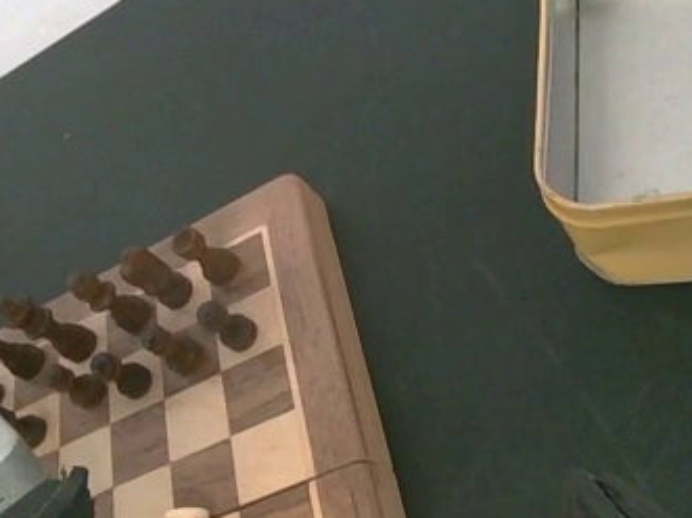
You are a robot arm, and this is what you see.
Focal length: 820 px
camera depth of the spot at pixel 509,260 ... 0.33 m
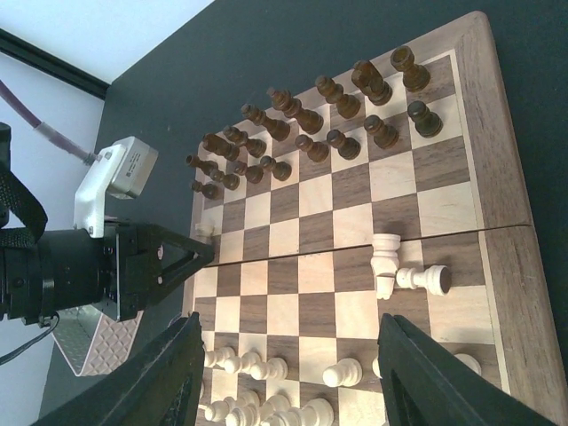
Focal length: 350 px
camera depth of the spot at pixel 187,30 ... 0.55 m
